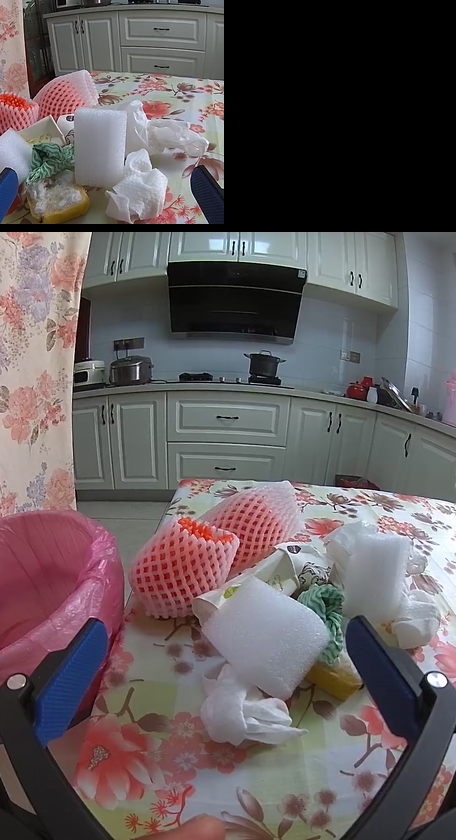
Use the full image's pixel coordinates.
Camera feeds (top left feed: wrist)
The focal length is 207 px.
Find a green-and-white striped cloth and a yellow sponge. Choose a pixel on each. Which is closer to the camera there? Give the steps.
Green-and-white striped cloth: pixel (50, 162), depth ≈ 21.8 cm
Yellow sponge: pixel (60, 202), depth ≈ 19.4 cm
Depths: 19.4 < 21.8
Closer: yellow sponge
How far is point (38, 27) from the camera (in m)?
2.10
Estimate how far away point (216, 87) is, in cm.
45.4
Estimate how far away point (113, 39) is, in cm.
175.0
